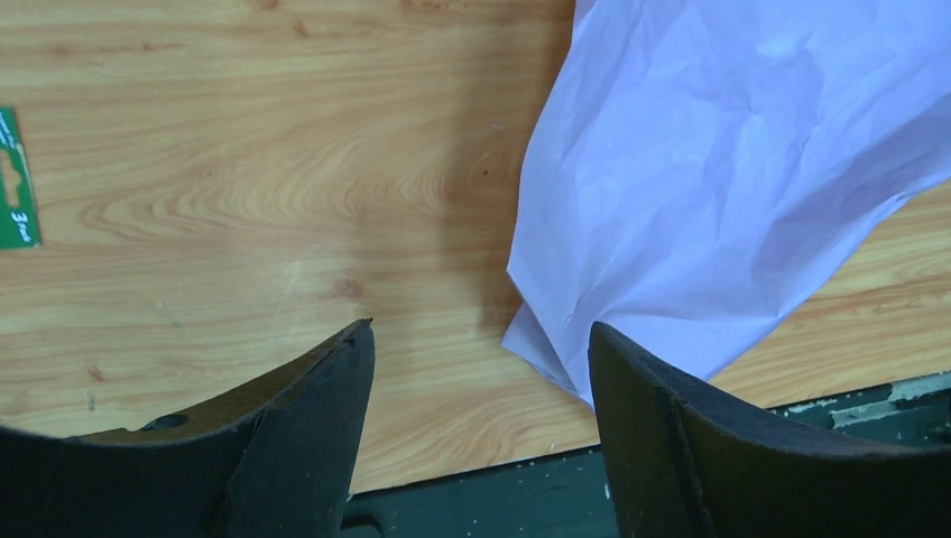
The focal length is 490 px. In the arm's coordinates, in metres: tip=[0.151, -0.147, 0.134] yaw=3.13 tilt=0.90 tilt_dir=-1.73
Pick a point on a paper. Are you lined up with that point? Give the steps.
Paper: at (741, 135)
Going straight down, the gripper lands at: (437, 303)
Offset right in the picture ≈ 0.147 m
Offset up in the picture ≈ 0.091 m
Picture right, in the arm's axes = (cos(yaw), sin(yaw)) = (cos(3.13), sin(3.13)) = (-1.000, 0.012)
Picture up, in the arm's axes = (-sin(yaw), cos(yaw)) = (-0.012, -1.000)
Move = offset right × picture right + offset up × picture up = 0.147 × (-1.000, 0.012) + 0.091 × (-0.012, -1.000) = (-0.148, -0.089) m
Target = tip + move = (0.151, -0.147) + (-0.148, -0.089) = (0.003, -0.236) m
Length of the move = √((-0.148)² + (-0.089)²) = 0.173 m
Lined up (within 0.02 m)? 0.173 ≥ 0.02, so no
